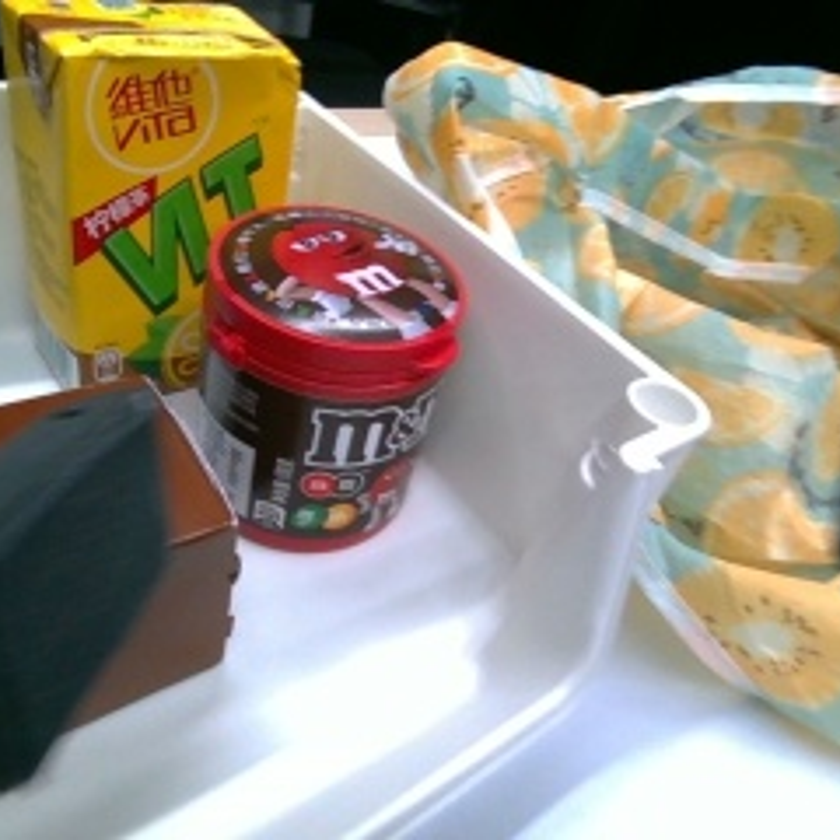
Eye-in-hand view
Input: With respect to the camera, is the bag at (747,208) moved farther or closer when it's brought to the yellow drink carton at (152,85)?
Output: closer
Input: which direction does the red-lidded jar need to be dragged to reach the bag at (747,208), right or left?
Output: right
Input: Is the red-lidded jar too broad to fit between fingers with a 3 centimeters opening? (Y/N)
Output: Y
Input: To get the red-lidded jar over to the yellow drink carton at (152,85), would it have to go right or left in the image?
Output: left
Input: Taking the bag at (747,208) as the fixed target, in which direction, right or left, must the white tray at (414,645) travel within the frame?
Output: right
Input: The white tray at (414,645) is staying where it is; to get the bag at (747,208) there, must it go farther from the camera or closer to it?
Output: closer
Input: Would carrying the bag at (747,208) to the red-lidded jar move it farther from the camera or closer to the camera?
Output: closer
